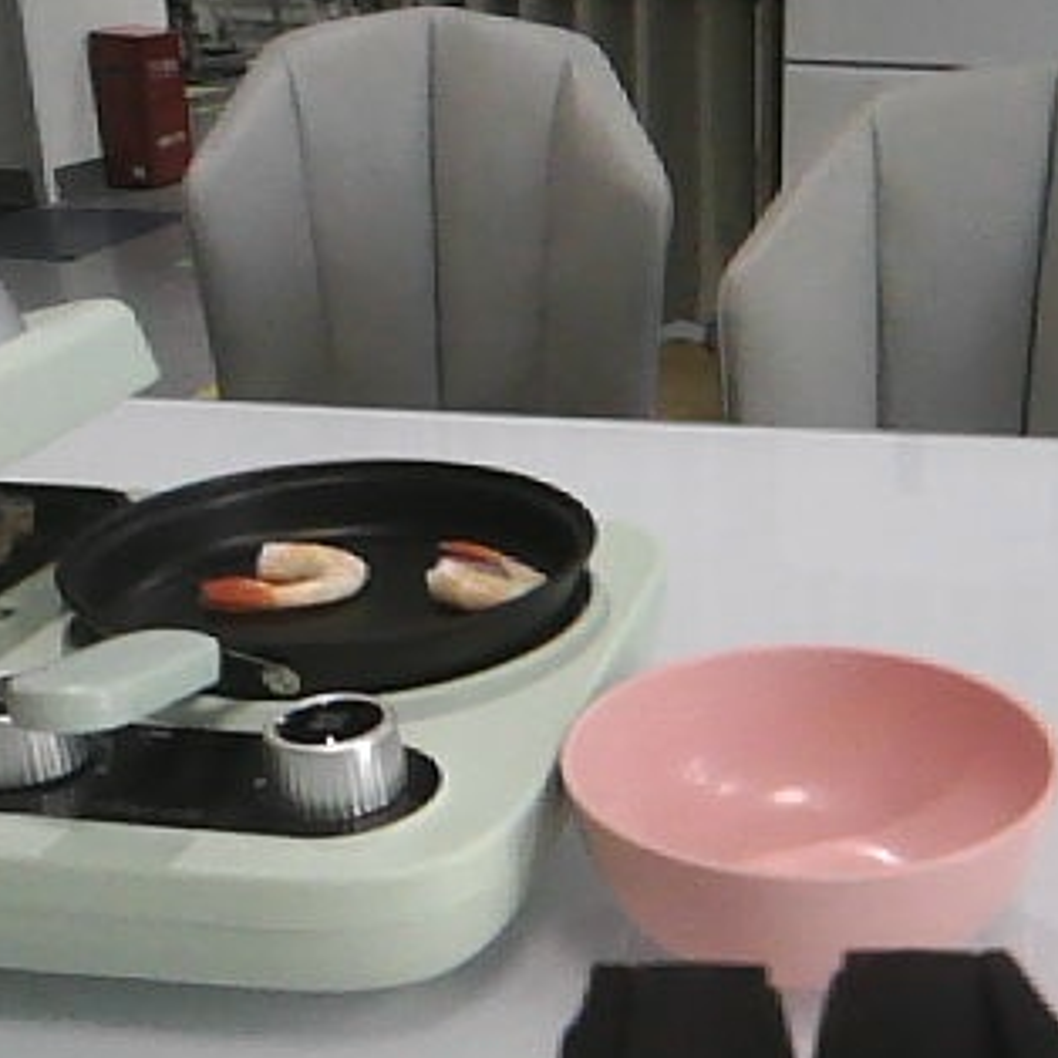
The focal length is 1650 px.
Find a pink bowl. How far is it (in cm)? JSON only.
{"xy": [793, 806], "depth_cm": 48.7}
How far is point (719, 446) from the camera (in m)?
0.89
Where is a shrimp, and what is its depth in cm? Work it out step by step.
Position in the image: (298, 571)
Opposite edges: (213, 577), (365, 577)
Size in pixels = 365 - 213 = 152 px
True size ≈ 4.7 cm
Distance from the camera = focal length × true size / size in pixels = 1650 × 4.7 / 152 = 51.0 cm
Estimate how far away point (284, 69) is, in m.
1.71
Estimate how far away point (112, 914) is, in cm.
39.3
